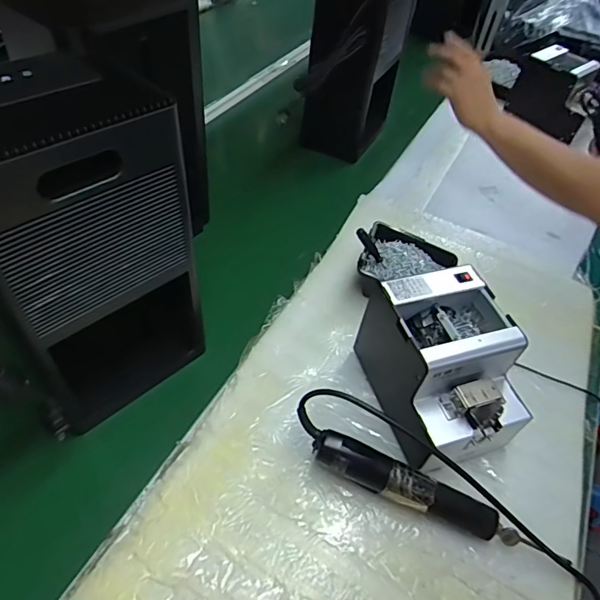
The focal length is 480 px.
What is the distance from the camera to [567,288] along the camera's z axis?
762 millimetres

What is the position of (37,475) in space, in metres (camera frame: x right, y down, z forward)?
(-0.299, 0.199, 0.543)

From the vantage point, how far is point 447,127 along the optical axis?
108.6 cm

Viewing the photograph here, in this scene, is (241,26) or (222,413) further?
(241,26)

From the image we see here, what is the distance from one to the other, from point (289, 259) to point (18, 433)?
448 mm

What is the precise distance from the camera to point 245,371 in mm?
613

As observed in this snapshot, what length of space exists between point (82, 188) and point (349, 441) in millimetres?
356

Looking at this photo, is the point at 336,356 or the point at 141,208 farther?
the point at 336,356

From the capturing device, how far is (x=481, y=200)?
969 mm

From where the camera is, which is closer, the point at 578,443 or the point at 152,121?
the point at 152,121

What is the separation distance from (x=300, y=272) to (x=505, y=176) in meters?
0.42

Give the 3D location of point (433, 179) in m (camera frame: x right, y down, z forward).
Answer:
(0.271, -0.244, 0.968)

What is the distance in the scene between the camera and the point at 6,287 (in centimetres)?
39.0

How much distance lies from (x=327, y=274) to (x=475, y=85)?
438 millimetres

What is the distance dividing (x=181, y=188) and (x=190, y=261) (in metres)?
0.10

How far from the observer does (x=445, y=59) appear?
2.820ft

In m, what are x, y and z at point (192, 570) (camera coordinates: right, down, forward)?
(-0.104, 0.261, 0.460)

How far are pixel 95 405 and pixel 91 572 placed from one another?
18.0 cm

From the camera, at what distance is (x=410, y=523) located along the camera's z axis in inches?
19.95

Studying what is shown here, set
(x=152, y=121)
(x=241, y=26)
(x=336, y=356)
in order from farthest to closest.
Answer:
(x=241, y=26) → (x=336, y=356) → (x=152, y=121)

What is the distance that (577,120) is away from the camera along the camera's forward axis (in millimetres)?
1107

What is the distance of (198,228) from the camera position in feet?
2.61

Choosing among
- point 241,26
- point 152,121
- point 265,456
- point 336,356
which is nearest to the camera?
point 152,121
